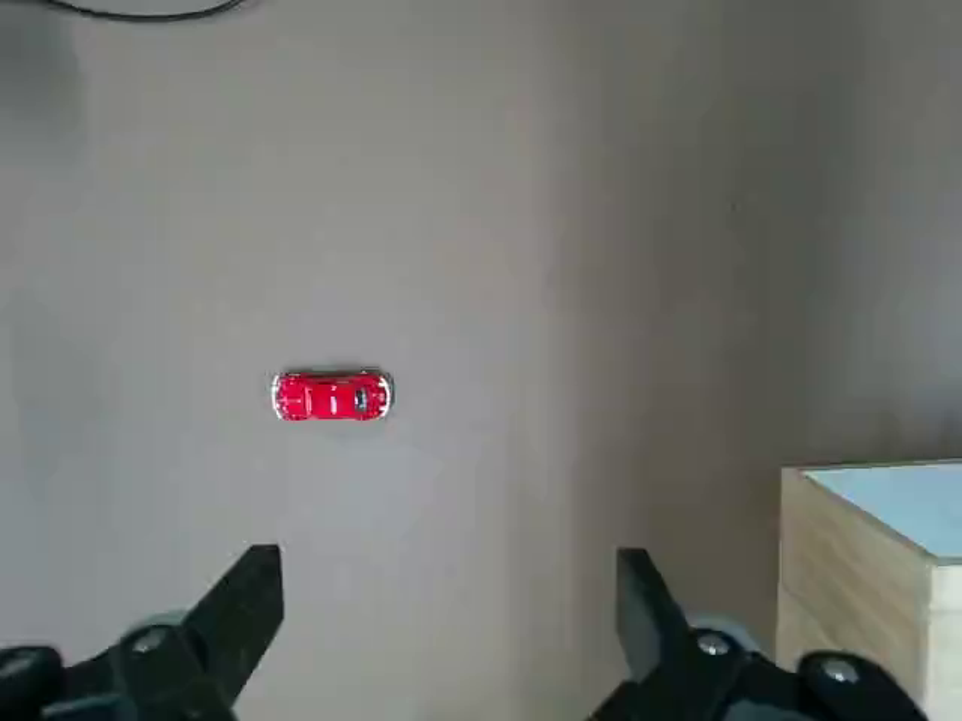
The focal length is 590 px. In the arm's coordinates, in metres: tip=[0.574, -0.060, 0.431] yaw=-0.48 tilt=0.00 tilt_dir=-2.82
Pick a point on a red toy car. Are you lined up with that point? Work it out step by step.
Red toy car: at (302, 397)
Going straight down, the gripper lands at: (483, 365)
Error right in the image ≈ -0.175 m
Error up in the image ≈ -0.028 m
Image right, in the arm's axes = (cos(yaw), sin(yaw)) = (cos(-0.48), sin(-0.48)) = (0.887, -0.462)
Image up, in the arm's axes = (-sin(yaw), cos(yaw)) = (0.462, 0.887)
Move = error right * image right + error up * image up = -0.175 * (0.887, -0.462) + (-0.028) * (0.462, 0.887) = (-0.168, 0.056) m
Goal = tip + move = (0.574, -0.060) + (-0.168, 0.056) = (0.406, -0.004) m
Distance to move = sqrt((-0.168)^2 + 0.056^2) = 0.177 m
Lined up (within 0.02 m)? 0.177 >= 0.02, so no
